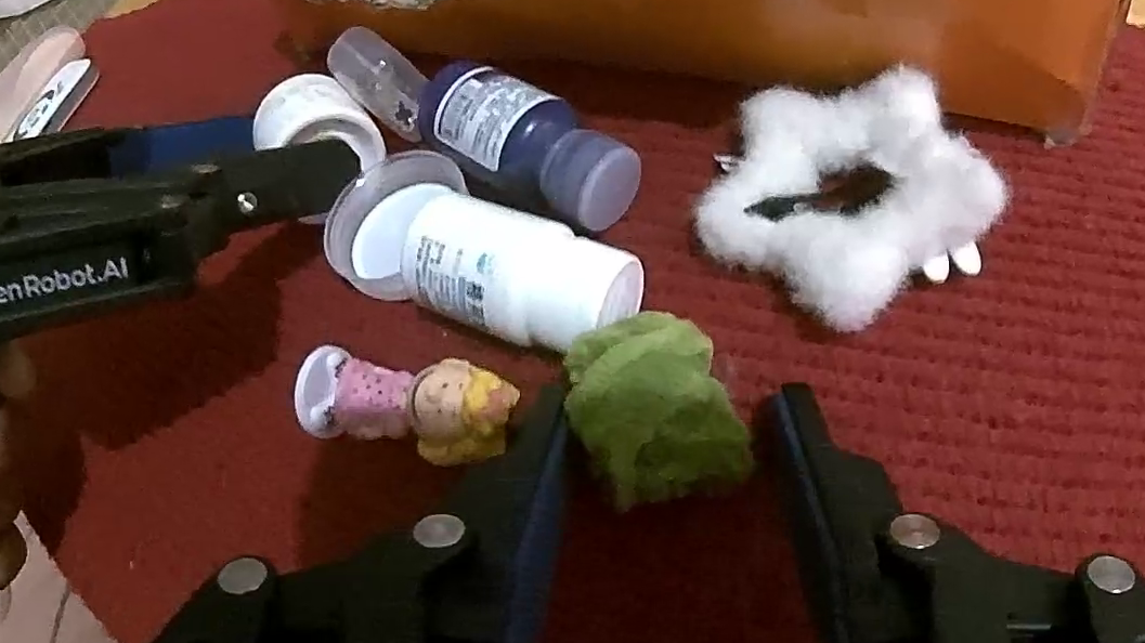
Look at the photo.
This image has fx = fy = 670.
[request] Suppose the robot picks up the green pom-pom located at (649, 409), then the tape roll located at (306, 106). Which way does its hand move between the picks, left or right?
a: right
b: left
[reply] b
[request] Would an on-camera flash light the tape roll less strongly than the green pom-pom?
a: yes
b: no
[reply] a
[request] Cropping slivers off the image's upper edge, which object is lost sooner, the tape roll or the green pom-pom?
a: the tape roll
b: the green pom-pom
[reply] a
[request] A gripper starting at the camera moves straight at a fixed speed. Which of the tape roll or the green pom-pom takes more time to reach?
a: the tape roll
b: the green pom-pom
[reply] a
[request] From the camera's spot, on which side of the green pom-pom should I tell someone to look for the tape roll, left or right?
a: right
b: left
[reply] b
